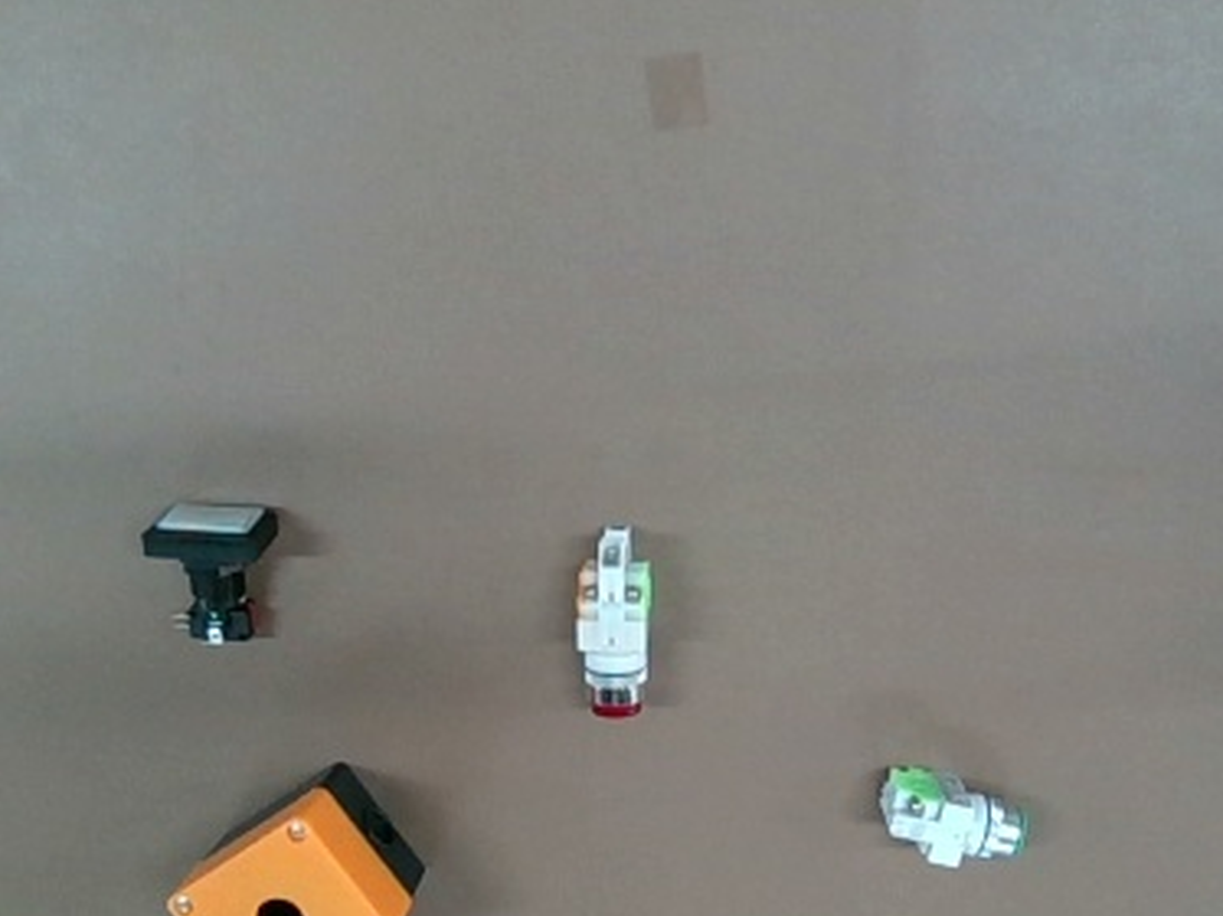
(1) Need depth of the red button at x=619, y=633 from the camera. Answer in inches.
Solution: 21.7 inches from the camera.
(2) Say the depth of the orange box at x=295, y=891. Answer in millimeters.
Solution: It's roughly 548 millimeters from the lens.
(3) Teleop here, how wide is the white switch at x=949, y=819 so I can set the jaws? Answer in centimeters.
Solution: I'd put it at 3.8 centimeters.
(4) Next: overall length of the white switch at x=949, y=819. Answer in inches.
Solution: It measures roughly 2.7 inches.
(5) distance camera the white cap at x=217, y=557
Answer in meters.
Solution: The white cap at x=217, y=557 sits about 0.552 meters away.
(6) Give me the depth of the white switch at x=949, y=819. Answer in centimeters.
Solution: It's 56.5 centimeters away.
